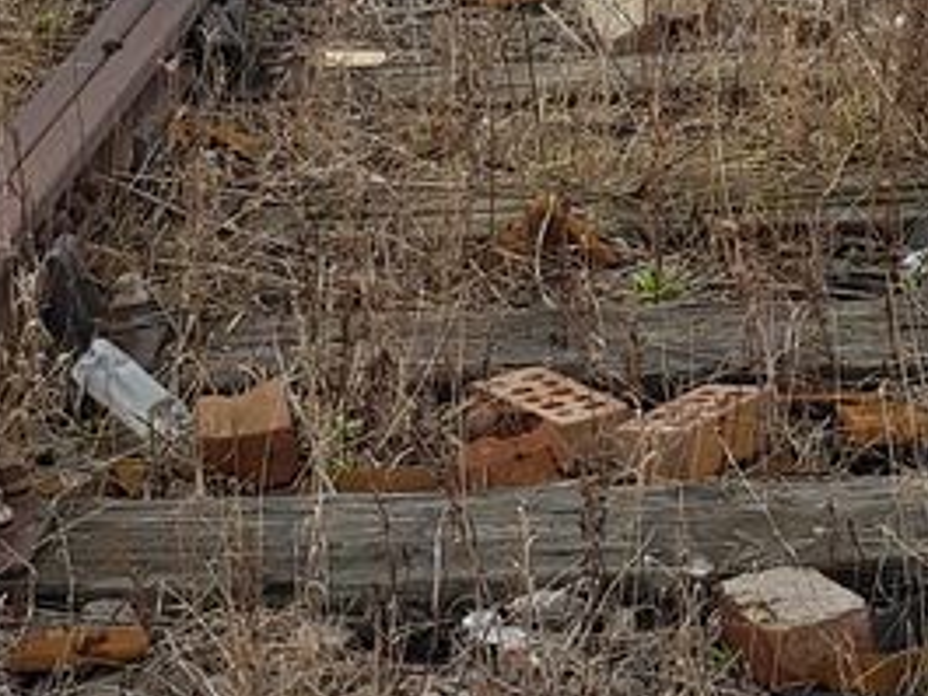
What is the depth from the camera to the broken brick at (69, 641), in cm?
373.4
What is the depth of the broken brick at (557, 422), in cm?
422.3
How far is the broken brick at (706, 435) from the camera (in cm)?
411.7
